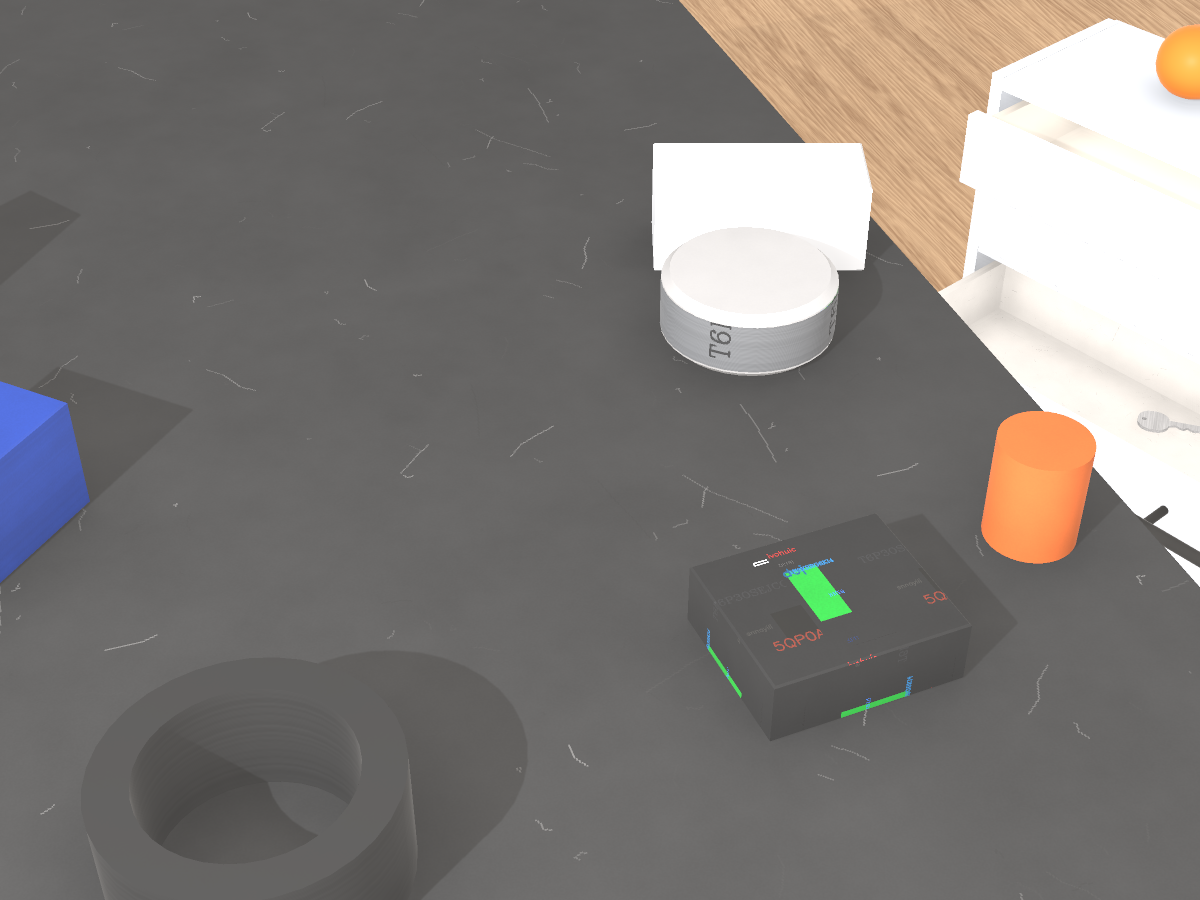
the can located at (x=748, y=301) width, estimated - 8.3 centimeters
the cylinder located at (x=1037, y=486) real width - 3.9 centimeters
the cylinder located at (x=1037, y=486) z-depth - 72.1 centimeters
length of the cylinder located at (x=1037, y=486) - 6.3 centimeters
